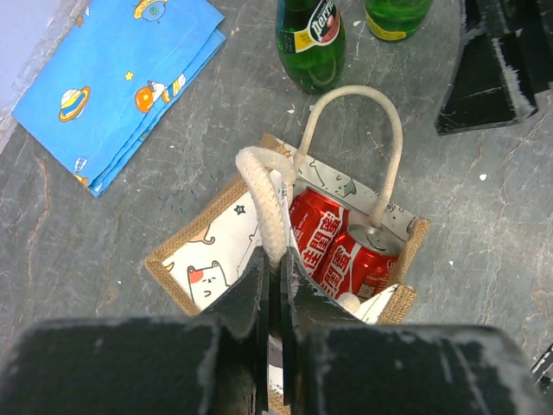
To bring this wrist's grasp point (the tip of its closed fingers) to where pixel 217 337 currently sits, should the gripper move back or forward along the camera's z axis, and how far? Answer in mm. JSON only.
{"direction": "back", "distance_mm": 114}

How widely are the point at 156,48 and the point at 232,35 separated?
101mm

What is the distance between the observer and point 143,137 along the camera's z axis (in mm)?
435

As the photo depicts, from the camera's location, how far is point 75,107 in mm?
449

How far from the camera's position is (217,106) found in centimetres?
42.1

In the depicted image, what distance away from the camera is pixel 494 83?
0.706ft

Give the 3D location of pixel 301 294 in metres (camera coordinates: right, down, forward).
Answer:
(0.005, 0.024, 0.091)

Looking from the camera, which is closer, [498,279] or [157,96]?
[498,279]

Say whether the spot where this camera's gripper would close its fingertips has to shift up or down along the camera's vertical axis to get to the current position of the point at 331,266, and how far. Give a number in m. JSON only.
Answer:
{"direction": "down", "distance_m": 0.040}

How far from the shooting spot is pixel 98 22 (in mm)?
444

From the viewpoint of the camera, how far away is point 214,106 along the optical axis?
1.383ft

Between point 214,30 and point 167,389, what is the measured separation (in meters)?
0.465

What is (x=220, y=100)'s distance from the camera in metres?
0.421

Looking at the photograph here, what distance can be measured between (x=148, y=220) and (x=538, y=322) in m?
0.458

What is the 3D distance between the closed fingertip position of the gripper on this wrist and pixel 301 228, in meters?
0.183

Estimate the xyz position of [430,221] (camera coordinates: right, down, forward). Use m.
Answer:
(0.162, 0.016, 0.365)

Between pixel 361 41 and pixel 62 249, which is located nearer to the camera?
pixel 361 41

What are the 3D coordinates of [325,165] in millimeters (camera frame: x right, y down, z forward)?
(50, -47, 389)

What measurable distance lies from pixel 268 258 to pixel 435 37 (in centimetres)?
36.9

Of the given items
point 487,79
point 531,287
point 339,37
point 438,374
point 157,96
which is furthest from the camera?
point 157,96

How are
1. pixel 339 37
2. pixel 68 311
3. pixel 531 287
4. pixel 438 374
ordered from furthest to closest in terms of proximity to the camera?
pixel 68 311 → pixel 531 287 → pixel 339 37 → pixel 438 374

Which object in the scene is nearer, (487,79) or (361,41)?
(487,79)

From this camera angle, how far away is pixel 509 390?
0.030 meters

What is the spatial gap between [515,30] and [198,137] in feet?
1.099

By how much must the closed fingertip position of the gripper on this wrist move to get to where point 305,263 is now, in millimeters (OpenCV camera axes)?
(26, 37, 187)

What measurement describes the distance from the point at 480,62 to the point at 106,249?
453mm

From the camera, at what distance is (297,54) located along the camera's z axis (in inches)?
11.99
